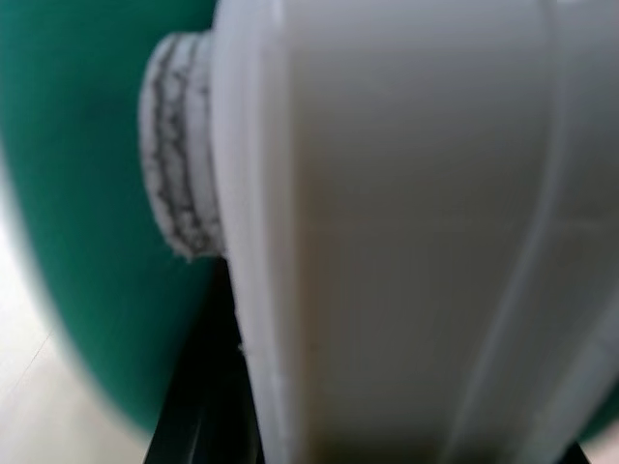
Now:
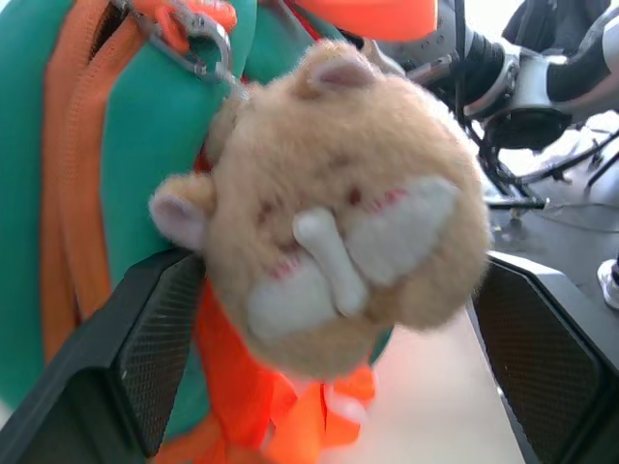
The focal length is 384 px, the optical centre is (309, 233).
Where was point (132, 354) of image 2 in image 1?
on the gripper
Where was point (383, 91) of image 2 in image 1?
out of view
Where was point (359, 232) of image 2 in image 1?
out of view
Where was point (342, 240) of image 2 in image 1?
out of view
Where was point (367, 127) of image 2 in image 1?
out of view
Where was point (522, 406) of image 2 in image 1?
on the gripper
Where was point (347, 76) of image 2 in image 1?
out of view
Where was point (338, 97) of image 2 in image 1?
out of view
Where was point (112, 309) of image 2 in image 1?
on the gripper
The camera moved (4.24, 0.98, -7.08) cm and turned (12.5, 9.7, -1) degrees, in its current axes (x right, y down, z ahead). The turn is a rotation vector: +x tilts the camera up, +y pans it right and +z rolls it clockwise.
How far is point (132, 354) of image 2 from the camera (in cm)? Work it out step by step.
Match in image 1: it moves with the camera, so can't triangulate
Depth: about 6.1 cm
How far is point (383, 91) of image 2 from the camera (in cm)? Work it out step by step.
Match in image 1: out of view, so can't triangulate
Depth: about 8.8 cm
